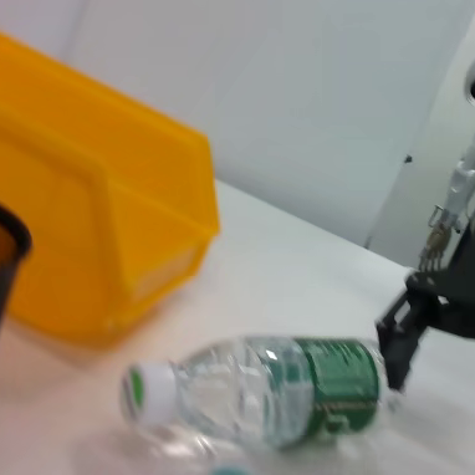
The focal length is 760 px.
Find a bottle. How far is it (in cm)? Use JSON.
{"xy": [265, 393], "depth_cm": 41.7}
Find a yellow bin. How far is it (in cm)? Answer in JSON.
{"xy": [107, 182], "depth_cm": 41.4}
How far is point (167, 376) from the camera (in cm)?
39.1
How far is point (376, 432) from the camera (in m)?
0.510
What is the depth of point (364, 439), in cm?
49.6
